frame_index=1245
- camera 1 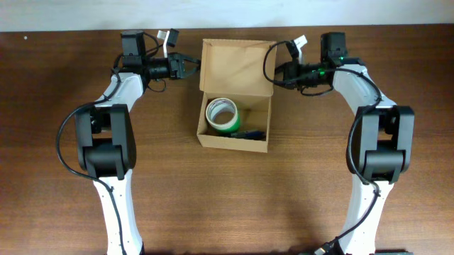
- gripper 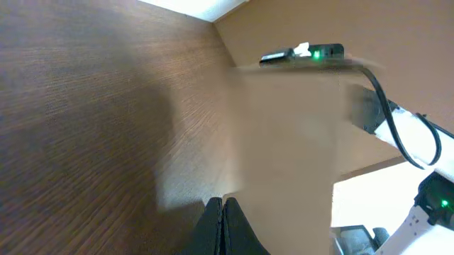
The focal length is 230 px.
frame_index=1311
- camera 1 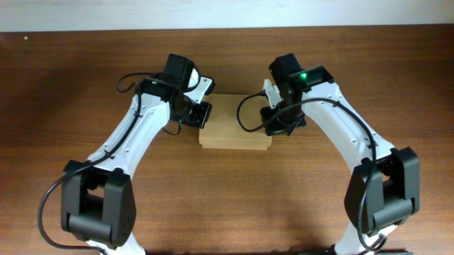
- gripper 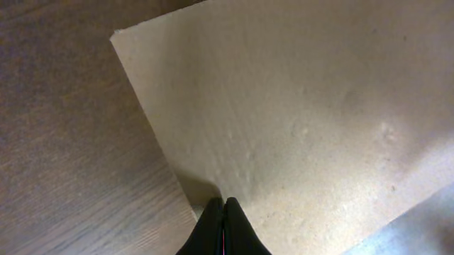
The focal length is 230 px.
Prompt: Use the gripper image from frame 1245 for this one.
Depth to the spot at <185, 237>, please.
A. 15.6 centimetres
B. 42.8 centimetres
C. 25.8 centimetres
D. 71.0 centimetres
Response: C

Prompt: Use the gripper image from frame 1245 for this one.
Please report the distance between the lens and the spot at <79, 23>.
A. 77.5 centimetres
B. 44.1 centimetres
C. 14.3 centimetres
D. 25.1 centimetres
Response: D

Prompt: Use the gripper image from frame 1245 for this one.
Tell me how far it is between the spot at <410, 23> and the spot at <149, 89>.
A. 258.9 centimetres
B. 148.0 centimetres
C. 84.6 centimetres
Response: C

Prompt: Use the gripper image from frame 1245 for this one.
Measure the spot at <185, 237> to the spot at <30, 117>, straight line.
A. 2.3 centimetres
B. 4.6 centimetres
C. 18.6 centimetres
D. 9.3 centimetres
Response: C

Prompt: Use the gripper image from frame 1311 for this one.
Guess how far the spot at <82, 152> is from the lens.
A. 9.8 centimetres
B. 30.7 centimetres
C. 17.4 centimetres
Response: C

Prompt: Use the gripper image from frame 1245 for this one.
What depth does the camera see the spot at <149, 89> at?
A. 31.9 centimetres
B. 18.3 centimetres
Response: A

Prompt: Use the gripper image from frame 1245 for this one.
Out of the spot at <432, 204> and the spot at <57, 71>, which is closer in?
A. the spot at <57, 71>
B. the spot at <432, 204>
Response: A

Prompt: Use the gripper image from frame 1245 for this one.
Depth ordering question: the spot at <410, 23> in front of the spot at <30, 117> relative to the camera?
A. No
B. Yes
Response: A

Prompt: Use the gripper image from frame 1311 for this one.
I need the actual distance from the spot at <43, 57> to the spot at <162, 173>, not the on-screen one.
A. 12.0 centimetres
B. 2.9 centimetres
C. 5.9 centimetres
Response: A

